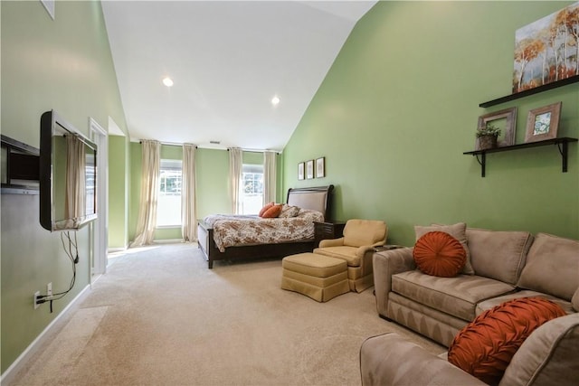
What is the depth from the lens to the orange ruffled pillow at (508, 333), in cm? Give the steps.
Opposite edges: (542, 297), (467, 373)
Physical size across the view ~ 34.9 cm
Apparent size = sqrt((542 - 467)**2 + (373 - 297)**2) = 107 px
Focal length ~ 250 px
Depth = focal length * physical size / apparent size = 250 * 34.9 / 107 = 81.5 cm
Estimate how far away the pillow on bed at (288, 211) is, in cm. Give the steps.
Opposite edges: (281, 211), (299, 211)
Physical size across the view ~ 35.2 cm
Apparent size = 299 - 281 = 18 px
Depth = focal length * physical size / apparent size = 250 * 35.2 / 18 = 488.9 cm
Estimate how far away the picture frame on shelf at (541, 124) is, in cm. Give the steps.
Opposite edges: (561, 102), (525, 142)
Physical size across the view ~ 42.8 cm
Apparent size = sqrt((561 - 525)**2 + (142 - 102)**2) = 54 px
Depth = focal length * physical size / apparent size = 250 * 42.8 / 54 = 198.1 cm
